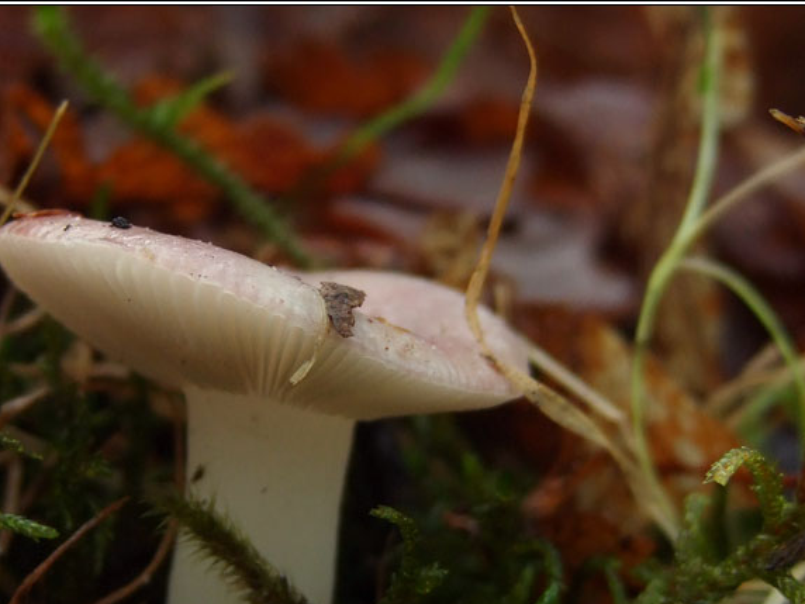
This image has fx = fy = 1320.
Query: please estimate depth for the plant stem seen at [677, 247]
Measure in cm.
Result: Around 14.9 centimetres
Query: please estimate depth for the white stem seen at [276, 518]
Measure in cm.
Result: Around 12.7 centimetres
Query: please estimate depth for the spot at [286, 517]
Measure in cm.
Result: Around 12.7 centimetres
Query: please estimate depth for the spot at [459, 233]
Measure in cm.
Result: Around 18.1 centimetres
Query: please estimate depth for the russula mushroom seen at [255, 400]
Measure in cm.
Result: Around 12.4 centimetres
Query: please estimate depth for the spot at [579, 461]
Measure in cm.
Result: Around 15.6 centimetres
